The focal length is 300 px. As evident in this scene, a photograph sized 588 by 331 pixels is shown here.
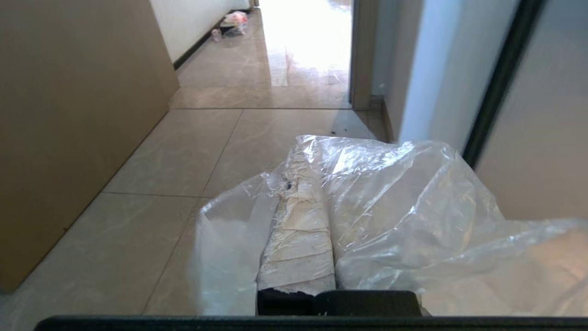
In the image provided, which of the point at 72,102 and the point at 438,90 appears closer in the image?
the point at 438,90

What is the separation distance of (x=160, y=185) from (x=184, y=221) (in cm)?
22.7

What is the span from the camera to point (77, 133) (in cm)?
100.6

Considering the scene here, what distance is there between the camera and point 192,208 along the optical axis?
3.348ft

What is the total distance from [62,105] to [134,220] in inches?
16.99

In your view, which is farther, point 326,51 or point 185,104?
point 326,51

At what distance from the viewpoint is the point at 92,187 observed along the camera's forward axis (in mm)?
1071

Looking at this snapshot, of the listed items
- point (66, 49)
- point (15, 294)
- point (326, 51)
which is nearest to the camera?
point (15, 294)

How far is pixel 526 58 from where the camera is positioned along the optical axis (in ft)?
1.85

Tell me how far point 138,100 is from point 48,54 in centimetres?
41.9

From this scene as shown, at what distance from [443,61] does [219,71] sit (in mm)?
1543

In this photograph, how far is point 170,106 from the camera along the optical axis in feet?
5.20

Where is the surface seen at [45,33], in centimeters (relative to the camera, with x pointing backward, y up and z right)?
(-88.9, 40.0, -74.6)

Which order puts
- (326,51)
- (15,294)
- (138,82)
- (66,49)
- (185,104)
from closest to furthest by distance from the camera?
(15,294)
(66,49)
(138,82)
(185,104)
(326,51)

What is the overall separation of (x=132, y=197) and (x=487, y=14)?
1163 millimetres

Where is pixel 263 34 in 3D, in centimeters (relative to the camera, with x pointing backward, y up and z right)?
(-242.6, 108.5, -24.4)

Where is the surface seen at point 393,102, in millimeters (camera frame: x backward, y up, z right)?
(-1158, 251, 389)

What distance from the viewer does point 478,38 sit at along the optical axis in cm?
58.6

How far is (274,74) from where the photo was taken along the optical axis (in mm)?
1809

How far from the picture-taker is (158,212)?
1.02 metres

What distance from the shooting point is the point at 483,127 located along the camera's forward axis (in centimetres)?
67.2

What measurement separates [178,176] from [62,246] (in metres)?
0.42

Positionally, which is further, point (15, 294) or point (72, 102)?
point (72, 102)
